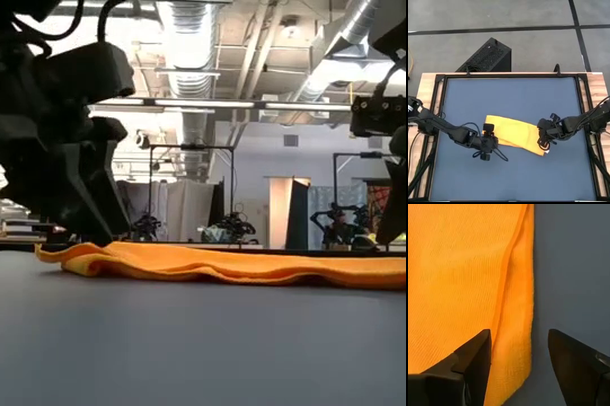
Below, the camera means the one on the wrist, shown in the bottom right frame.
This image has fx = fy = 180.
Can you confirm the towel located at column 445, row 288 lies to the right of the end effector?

no

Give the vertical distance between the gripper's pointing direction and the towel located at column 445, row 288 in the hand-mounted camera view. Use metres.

Target offset 0.016 m up.

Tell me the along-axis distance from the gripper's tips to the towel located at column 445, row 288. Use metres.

0.058 m forward.

